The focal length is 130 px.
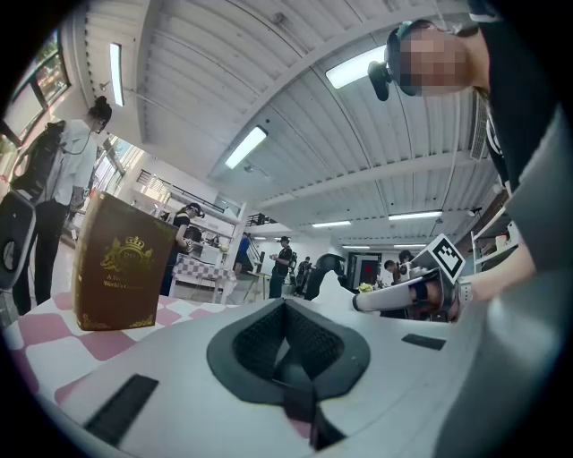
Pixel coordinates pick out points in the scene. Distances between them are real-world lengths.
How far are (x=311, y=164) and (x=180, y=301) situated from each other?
2.73m

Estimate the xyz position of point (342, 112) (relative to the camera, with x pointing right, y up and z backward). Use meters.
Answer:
(0.724, 1.537, -1.374)

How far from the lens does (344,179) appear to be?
2.52 metres

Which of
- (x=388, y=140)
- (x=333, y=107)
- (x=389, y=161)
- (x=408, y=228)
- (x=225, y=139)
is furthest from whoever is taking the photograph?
(x=408, y=228)

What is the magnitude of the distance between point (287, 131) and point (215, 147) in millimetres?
1538

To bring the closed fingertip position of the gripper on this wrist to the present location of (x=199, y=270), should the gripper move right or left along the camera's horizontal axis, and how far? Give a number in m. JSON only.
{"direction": "left", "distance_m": 1.204}

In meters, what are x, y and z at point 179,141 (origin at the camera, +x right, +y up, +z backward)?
(-2.357, 1.914, -2.183)

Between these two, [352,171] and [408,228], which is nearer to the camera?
[352,171]

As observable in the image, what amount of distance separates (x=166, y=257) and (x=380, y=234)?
599.2 cm

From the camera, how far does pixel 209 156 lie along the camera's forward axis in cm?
259.5

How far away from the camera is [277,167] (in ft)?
9.12

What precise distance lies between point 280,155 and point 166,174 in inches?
249.78

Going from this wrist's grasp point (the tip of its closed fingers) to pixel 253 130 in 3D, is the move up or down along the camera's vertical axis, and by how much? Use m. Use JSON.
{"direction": "up", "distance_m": 1.380}

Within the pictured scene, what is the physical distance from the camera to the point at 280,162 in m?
2.60

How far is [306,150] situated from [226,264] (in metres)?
3.47

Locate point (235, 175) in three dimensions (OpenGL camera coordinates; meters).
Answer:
(-1.377, 1.406, -3.299)

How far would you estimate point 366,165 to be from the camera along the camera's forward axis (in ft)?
6.91

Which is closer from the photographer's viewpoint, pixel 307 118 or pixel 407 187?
pixel 307 118

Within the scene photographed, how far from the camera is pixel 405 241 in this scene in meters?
4.36

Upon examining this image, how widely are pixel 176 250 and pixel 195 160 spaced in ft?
8.20

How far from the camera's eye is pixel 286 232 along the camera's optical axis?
16.160 ft

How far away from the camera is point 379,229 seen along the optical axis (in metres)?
4.36

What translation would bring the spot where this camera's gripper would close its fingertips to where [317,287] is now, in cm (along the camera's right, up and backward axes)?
(22.8, -40.9, -88.9)

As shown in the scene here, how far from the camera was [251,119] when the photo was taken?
1.73 meters

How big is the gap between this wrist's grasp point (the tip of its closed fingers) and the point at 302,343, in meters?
0.04

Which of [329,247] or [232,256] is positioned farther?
[329,247]

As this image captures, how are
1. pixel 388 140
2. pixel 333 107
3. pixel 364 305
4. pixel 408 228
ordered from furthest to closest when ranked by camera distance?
pixel 408 228 → pixel 388 140 → pixel 333 107 → pixel 364 305
